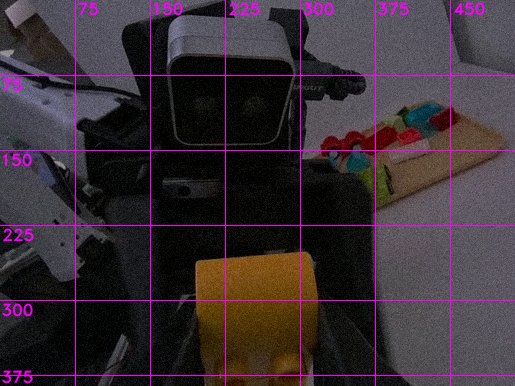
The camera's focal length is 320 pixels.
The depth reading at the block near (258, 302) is 79 mm.
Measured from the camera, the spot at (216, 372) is 82 mm away.
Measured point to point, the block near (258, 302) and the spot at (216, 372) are 22 mm apart.
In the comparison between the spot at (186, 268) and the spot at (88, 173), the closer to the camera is the spot at (186, 268).
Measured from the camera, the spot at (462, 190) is 425 mm away.
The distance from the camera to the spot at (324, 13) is 673 mm.
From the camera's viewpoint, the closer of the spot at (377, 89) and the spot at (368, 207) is the spot at (368, 207).
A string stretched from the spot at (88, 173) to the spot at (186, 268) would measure 136 mm.
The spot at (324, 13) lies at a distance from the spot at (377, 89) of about 216 mm.
